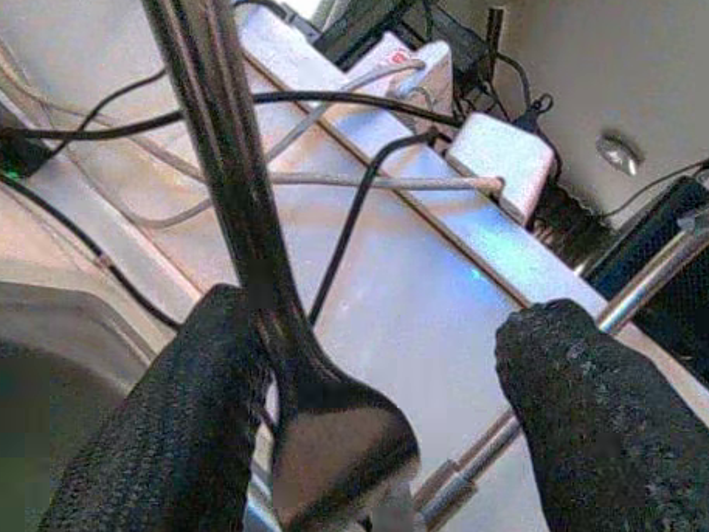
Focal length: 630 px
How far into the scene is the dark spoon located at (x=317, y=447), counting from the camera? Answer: 0.105 meters
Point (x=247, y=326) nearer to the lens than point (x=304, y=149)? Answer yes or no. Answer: Yes
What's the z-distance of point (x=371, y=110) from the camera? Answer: 0.456 meters
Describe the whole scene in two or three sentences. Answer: Two black, textured gripper fingers reach in from the bottom, with a long dark utensil near the left one. Behind them is a white surface crossed by black and pale cables, with white boxes that have cords attached. A shiny metal rod runs diagonally on the right, and a plain pale wall or floor area fills the upper right.
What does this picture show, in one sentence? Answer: It shows a gripper's black fingers and a dark, long-handled utensil in front of a white surface cluttered with cables and white plug-in boxes.
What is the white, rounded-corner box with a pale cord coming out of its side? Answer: A power adapter
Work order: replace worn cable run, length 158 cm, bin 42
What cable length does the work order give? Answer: 158 cm
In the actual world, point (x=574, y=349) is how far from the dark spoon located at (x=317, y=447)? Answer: 0.046 meters
